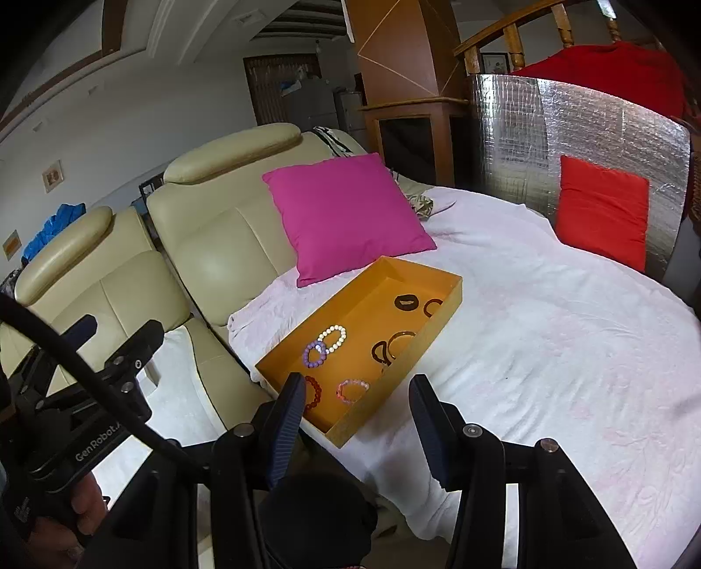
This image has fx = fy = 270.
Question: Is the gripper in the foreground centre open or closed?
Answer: The gripper is open.

Question: Now determine: point 181,110 or the orange tray at 443,315, which is farther from the camera? Answer in JSON.
Answer: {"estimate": "point 181,110"}

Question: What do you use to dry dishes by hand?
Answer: A tea towel

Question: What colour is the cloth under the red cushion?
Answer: White

Question: Estimate the real-world distance between point 181,110 and point 506,148. In cm, please. Answer in JSON.
Answer: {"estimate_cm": 422}

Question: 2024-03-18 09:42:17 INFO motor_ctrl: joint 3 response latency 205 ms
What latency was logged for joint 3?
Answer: 205 ms

Question: Please give distance of the white-covered bed at 548,350 from the orange tray at 443,315. In cm, please. Answer in JSON.
Answer: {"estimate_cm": 21}

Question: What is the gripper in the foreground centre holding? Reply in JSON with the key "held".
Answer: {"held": null}

